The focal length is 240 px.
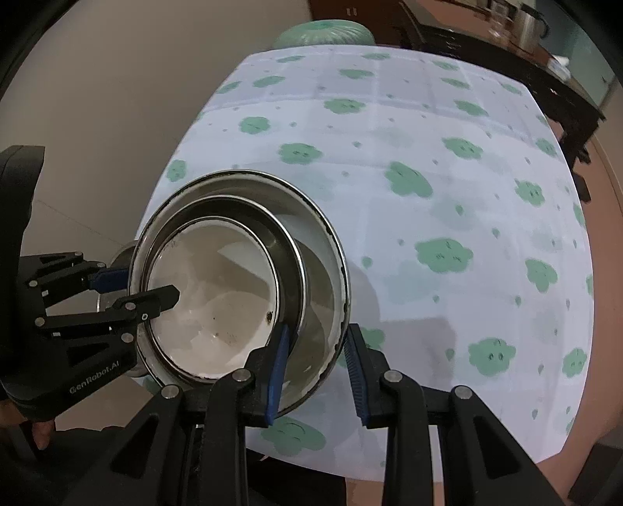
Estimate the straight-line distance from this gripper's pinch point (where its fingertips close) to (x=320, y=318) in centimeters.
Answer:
1.4

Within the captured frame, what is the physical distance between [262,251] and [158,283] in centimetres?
9.3

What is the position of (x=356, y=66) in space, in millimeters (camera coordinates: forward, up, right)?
(364, 424, 89)

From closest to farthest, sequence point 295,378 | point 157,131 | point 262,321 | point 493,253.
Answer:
1. point 295,378
2. point 262,321
3. point 493,253
4. point 157,131

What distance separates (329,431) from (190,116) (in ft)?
3.166

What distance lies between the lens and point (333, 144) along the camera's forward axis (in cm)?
30.8

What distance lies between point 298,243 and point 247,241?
0.122 feet

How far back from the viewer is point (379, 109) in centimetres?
31.5

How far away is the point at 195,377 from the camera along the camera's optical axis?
0.465ft

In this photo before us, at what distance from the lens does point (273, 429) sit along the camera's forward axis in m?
0.216

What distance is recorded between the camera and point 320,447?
20.0cm

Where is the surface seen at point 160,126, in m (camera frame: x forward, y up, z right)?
(0.543, 0.450, -0.488)

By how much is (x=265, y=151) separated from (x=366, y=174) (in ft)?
0.514

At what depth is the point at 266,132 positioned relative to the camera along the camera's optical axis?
0.340m

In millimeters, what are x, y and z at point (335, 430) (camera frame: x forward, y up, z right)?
(209, -171, 22)

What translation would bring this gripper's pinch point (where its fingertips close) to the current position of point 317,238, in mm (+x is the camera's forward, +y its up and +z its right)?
(9, 54, 1)

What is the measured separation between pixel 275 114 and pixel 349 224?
25.4 centimetres

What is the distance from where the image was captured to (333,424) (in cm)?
21.2

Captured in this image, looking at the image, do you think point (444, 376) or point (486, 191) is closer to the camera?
point (444, 376)

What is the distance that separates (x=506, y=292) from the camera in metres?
0.216

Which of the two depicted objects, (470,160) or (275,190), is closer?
(275,190)

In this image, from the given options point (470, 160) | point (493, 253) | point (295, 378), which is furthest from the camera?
point (470, 160)

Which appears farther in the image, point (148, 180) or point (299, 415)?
point (148, 180)

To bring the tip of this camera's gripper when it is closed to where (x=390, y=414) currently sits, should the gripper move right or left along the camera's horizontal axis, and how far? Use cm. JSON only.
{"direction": "right", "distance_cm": 2.4}

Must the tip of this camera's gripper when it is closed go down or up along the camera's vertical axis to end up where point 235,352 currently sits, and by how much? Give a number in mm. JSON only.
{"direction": "down", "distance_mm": 28}

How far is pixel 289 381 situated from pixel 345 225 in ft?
0.623

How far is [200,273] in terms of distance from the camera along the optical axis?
0.559 feet
